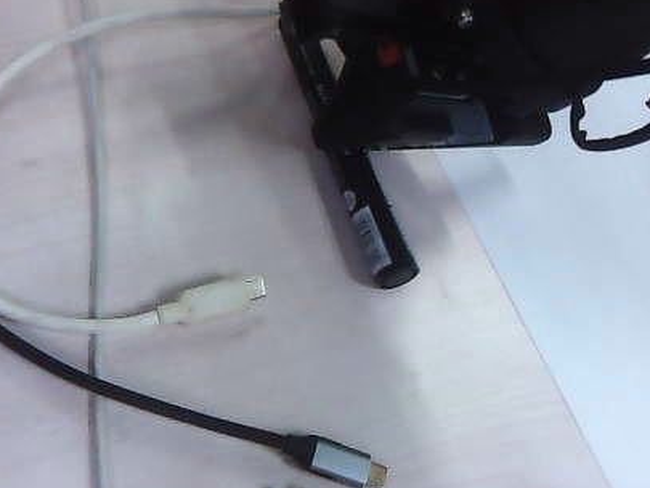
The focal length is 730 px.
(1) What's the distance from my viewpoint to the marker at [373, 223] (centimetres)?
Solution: Approx. 28.4 centimetres.
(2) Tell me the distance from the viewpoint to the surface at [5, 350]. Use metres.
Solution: Approx. 0.246 metres.
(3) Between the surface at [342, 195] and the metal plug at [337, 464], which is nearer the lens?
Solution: The metal plug at [337, 464].
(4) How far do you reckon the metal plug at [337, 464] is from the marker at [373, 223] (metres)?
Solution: Approx. 0.091 metres.
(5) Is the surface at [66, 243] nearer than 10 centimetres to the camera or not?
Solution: No.
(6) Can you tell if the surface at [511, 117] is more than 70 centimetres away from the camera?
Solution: No.
